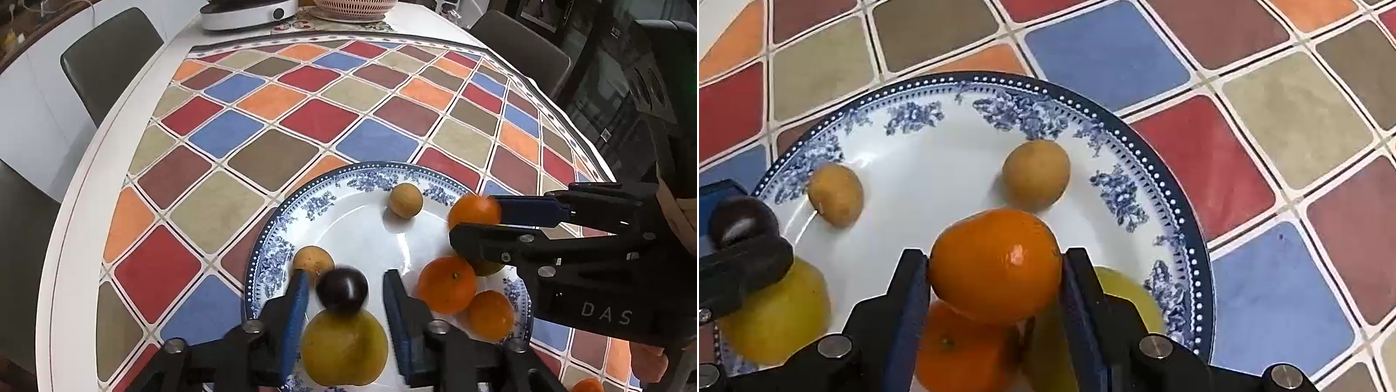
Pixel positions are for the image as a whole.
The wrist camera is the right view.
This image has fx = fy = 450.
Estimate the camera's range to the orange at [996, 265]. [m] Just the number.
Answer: 0.108
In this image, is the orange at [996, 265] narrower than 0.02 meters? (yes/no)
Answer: no
